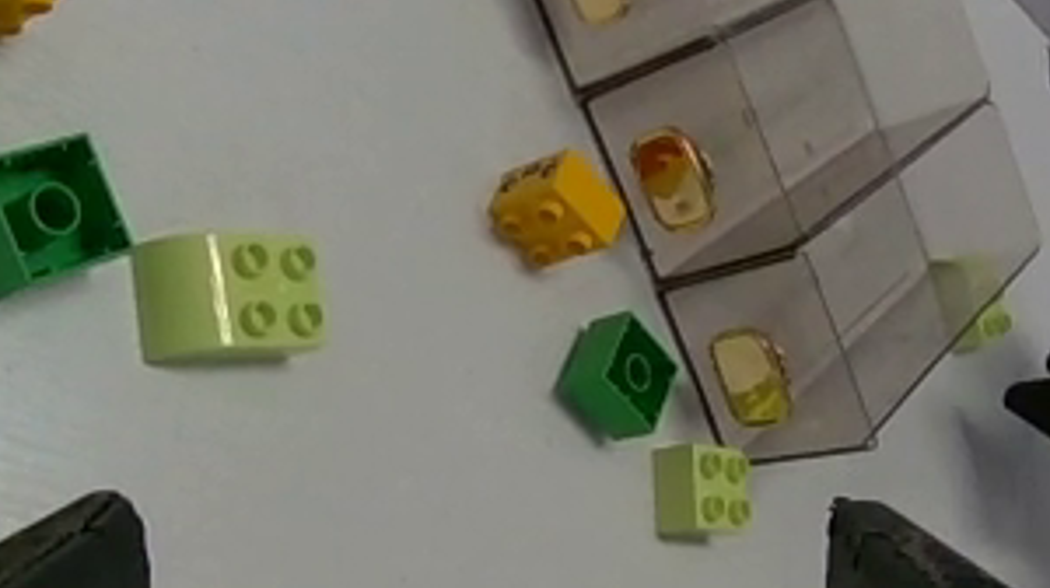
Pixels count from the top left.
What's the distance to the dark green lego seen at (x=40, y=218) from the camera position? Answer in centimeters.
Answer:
34.3 cm.
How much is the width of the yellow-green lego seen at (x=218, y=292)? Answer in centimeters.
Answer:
3.3 cm.
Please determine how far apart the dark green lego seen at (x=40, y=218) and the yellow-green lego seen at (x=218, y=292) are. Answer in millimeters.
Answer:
49 mm.
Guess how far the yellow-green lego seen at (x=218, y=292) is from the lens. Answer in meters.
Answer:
0.365 m.
